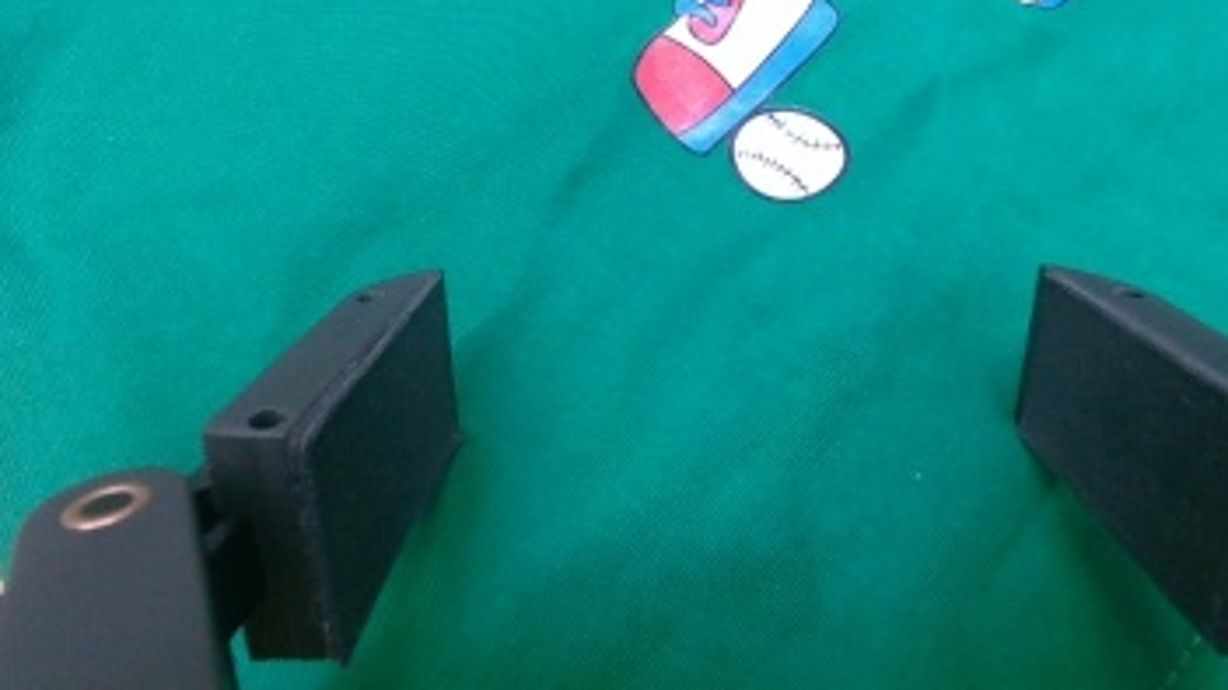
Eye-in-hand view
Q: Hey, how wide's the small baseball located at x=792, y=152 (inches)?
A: 0.7 inches.
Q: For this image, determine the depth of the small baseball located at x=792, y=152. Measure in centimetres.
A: 12.6 centimetres.
